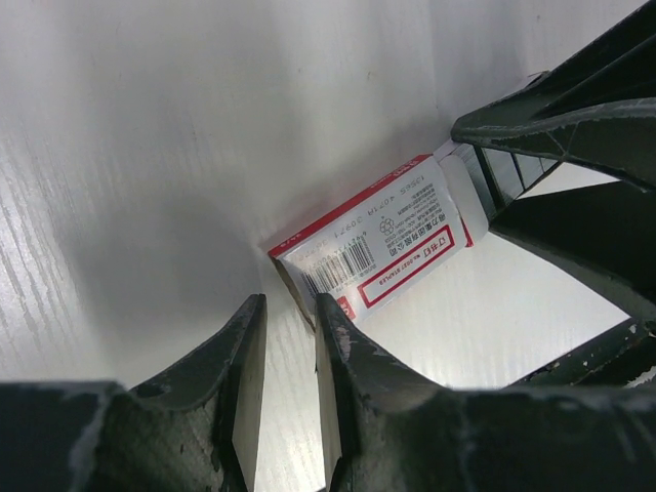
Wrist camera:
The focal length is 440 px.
<question>Given 30 centimeters, is the spot at pixel (460, 231) nearer the camera than that? (Y/N)</question>
<answer>Y</answer>
<question>Out of the spot at pixel (363, 290) and the spot at pixel (53, 326), which one is the farther away?</question>
<answer>I think the spot at pixel (363, 290).</answer>
<question>Is the spot at pixel (119, 133) in front of the spot at pixel (369, 221), as seen from the camera? (Y/N)</question>
<answer>Y</answer>
<question>Report the depth value at the spot at pixel (277, 445).</question>
<answer>The spot at pixel (277, 445) sits about 16 centimeters away.</answer>
<question>From the camera, how far is the spot at pixel (173, 168)?</question>
<answer>About 13 centimeters from the camera.</answer>
